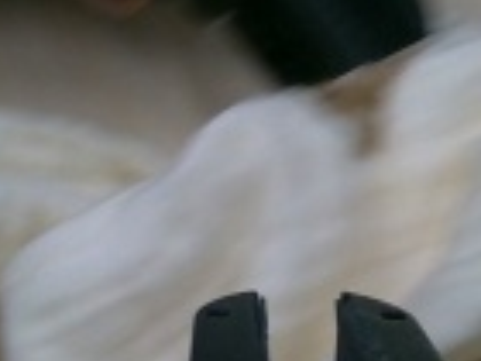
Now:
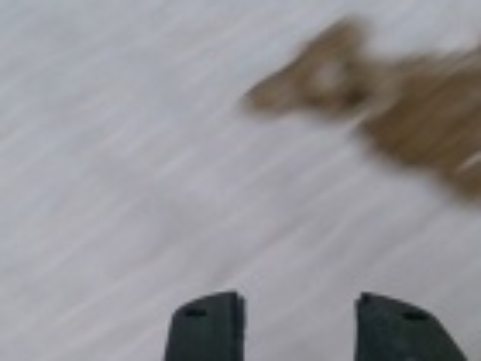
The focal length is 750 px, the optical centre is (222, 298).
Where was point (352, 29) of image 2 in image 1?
out of view
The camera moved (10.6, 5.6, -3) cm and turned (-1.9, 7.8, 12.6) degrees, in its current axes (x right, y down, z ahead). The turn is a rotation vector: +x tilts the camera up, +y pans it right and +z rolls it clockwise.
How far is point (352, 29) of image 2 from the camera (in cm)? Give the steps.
Same point in image 1: out of view, so can't triangulate
Depth by eye ~ 19.9 cm
